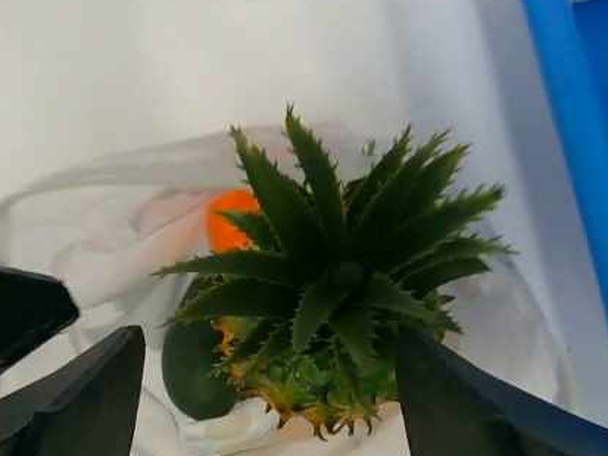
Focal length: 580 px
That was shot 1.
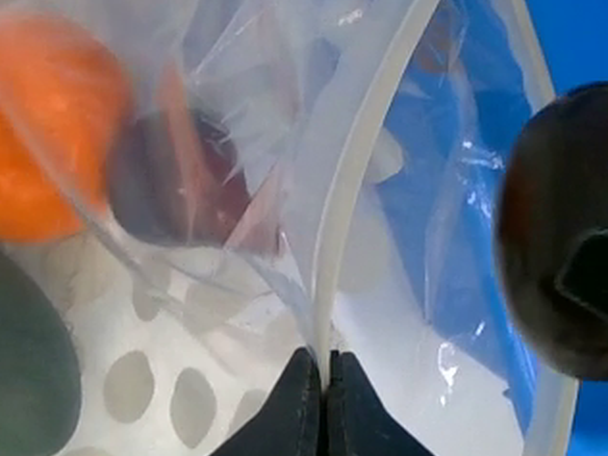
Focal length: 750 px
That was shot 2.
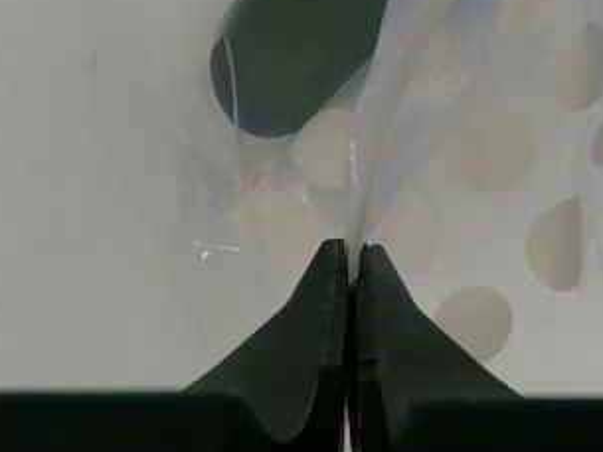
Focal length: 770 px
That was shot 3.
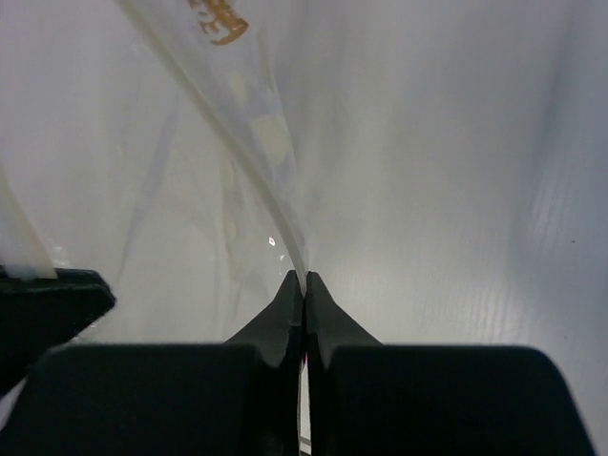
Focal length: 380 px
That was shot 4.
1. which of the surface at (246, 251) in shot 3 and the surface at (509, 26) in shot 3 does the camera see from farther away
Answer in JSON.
{"estimate": "surface at (246, 251) in shot 3"}
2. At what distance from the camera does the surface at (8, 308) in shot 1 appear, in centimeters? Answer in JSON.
{"estimate_cm": 14.8}
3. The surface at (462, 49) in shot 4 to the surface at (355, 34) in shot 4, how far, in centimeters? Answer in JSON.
{"estimate_cm": 8.0}
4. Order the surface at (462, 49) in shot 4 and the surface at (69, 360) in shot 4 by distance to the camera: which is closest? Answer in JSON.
{"estimate": "surface at (69, 360) in shot 4"}
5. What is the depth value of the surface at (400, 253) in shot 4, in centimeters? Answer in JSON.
{"estimate_cm": 29.7}
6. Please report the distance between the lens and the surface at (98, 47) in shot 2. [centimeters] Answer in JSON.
{"estimate_cm": 30.2}
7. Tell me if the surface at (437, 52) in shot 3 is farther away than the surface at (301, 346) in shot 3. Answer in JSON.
{"estimate": true}
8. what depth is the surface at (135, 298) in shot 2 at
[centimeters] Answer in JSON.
{"estimate_cm": 33.0}
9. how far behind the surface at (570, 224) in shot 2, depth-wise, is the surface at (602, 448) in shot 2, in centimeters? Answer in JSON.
{"estimate_cm": 16.0}
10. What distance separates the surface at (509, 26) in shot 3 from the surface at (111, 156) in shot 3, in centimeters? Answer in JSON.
{"estimate_cm": 18.9}
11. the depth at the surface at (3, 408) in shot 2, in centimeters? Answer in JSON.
{"estimate_cm": 30.5}
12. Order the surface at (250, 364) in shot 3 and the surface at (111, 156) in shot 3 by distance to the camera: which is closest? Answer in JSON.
{"estimate": "surface at (250, 364) in shot 3"}
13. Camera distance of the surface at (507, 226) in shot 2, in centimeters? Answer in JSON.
{"estimate_cm": 14.9}
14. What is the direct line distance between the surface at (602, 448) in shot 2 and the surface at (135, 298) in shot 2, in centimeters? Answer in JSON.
{"estimate_cm": 20.7}
